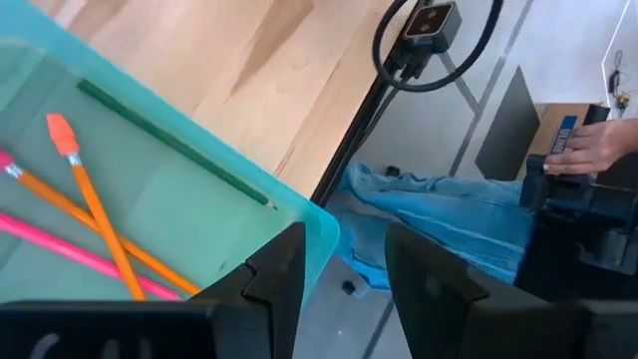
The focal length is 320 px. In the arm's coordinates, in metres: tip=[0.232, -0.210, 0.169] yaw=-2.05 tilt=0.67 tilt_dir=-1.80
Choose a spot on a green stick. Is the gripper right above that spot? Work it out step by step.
Green stick: at (170, 141)
Going straight down, the gripper lands at: (190, 170)
Error right in the picture ≈ -0.012 m
Error up in the picture ≈ 0.024 m
Picture right, in the arm's axes = (cos(yaw), sin(yaw)) = (cos(-2.05), sin(-2.05)) = (-0.461, -0.887)
Picture up, in the arm's axes = (-sin(yaw), cos(yaw)) = (0.887, -0.461)
Move = error right × picture right + error up × picture up = -0.012 × (-0.461, -0.887) + 0.024 × (0.887, -0.461) = (0.027, 0.000) m
New position = tip + move = (0.232, -0.210) + (0.027, 0.000) = (0.259, -0.210) m
Distance to move = √(0.027² + 0.000²) = 0.027 m
Lined up (within 0.02 m)? 0.027 ≥ 0.02, so no
